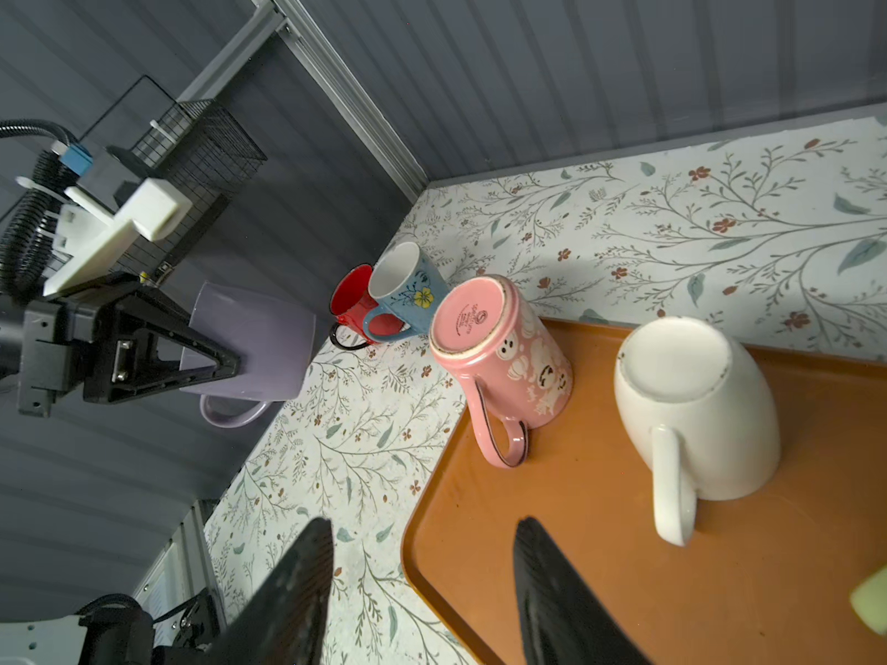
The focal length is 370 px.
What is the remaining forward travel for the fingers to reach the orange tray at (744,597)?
Around 0.063 m.

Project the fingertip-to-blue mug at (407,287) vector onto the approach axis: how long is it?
Around 0.336 m.

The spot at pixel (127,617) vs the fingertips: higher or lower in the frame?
Lower.

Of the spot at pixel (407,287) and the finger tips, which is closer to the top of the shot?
The spot at pixel (407,287).

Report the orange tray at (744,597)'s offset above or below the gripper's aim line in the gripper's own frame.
0.132 m down.

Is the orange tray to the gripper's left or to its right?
Right.

